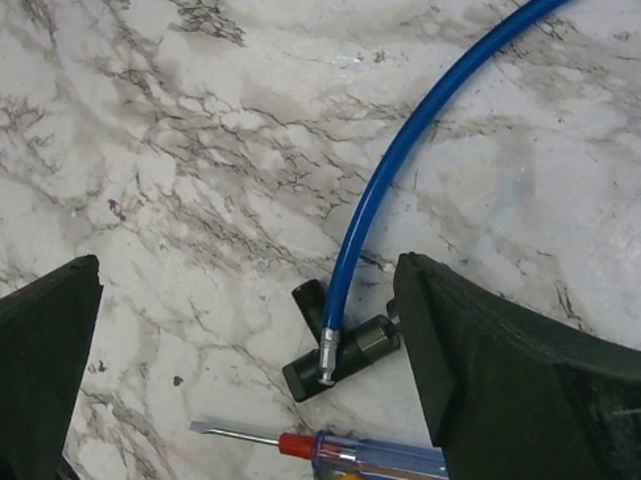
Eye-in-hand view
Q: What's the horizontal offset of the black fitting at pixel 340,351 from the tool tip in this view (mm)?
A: 48 mm right.
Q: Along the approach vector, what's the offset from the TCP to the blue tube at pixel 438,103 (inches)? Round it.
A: About 6 in.
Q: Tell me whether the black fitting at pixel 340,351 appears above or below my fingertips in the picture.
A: Below.
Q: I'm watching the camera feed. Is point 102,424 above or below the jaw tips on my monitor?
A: Below.
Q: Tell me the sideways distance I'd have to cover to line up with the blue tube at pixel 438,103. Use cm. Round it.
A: 11 cm right.
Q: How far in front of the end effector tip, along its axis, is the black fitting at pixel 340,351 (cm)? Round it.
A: About 5 cm.
